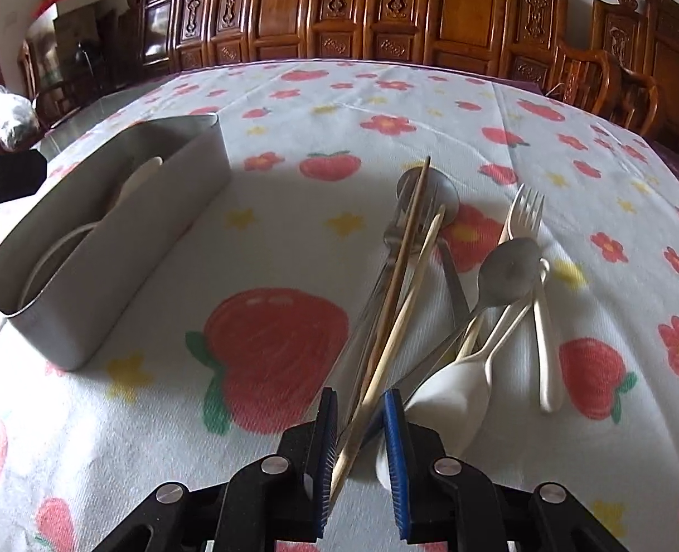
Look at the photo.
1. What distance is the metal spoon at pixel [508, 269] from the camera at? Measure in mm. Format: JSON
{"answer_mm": 159}
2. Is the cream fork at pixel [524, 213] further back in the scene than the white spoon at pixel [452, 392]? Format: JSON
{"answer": true}
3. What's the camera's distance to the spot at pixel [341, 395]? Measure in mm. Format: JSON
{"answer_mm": 138}
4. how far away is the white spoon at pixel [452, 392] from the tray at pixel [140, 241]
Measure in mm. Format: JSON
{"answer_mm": 184}
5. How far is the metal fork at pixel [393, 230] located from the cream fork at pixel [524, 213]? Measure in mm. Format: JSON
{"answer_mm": 94}
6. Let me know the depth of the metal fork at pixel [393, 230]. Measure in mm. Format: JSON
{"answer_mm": 208}
